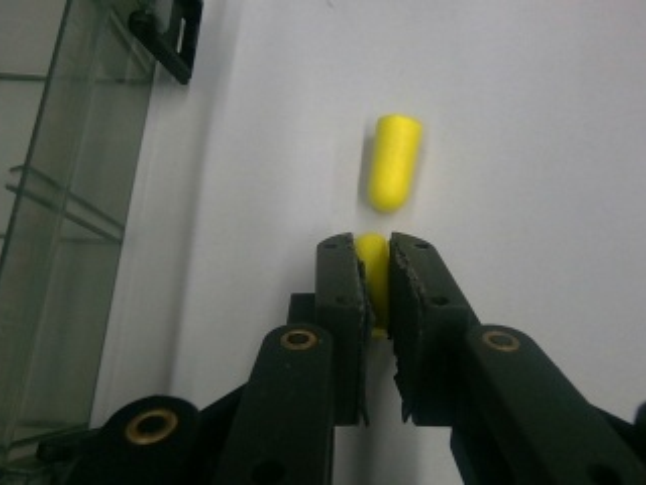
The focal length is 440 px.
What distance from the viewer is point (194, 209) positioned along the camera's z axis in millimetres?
123

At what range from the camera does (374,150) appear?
118mm

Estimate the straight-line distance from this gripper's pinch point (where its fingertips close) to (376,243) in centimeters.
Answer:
1.6

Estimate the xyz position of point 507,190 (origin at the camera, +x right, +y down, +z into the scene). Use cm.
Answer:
(5.2, -1.4, 12.2)

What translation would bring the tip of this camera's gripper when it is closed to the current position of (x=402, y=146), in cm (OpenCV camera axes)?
(0.9, -3.3, 0.1)

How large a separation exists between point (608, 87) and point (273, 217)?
0.107 meters

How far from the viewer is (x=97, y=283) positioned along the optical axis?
0.107 metres

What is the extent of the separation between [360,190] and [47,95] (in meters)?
0.075

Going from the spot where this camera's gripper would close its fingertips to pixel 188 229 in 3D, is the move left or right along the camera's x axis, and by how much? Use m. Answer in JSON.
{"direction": "left", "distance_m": 0.049}

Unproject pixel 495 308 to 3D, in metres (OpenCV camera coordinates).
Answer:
(0.045, 0.017, 0.114)

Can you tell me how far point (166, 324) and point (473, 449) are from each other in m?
0.082

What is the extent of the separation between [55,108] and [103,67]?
0.067 feet

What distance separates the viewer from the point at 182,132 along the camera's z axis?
0.128 m

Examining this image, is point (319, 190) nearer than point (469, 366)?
No

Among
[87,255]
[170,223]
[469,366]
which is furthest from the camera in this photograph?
[170,223]

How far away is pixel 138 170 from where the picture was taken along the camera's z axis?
0.126 metres

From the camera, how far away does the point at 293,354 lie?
2.50 inches

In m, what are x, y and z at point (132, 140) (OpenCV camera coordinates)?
(-0.052, -0.028, 0.121)

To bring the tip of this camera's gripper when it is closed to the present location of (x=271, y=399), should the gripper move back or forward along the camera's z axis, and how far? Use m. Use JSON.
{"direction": "back", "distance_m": 0.058}

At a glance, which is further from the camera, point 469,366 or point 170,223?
point 170,223

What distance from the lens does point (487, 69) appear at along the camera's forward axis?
0.131 metres

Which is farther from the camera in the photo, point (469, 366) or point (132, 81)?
point (132, 81)

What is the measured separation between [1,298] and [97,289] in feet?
0.105

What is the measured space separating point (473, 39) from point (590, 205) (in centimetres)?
6.1

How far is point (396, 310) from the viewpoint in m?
0.085

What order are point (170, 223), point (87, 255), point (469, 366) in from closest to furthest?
point (469, 366) → point (87, 255) → point (170, 223)

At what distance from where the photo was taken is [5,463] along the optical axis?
76 millimetres
